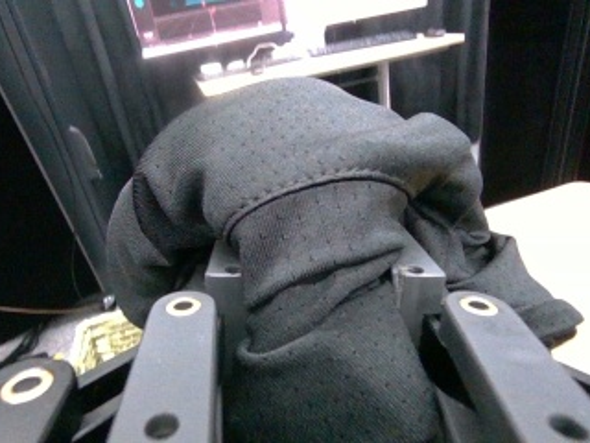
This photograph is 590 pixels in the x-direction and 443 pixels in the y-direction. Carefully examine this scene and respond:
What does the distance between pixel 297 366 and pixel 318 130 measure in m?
0.049

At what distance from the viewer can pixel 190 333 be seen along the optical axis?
0.211 feet

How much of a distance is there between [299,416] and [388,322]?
2.3 centimetres

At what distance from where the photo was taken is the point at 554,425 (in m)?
0.052

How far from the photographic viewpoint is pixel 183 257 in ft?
0.341

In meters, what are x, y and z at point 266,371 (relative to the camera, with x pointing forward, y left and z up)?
(0.073, 0.005, -0.027)

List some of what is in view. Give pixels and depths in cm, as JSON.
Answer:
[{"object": "black cloth", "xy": [319, 240], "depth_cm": 7.9}]

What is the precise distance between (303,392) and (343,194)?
3.8 centimetres

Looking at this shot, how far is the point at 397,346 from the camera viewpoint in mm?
74

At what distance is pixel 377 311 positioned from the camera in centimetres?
7.7

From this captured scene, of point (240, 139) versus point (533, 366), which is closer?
point (533, 366)

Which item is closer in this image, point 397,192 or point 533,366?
point 533,366

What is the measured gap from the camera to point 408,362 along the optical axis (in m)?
0.073

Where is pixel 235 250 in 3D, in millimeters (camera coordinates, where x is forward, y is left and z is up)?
(86, 13, -6)

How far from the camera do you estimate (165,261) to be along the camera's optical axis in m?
0.101

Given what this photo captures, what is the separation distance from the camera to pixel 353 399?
0.225 feet
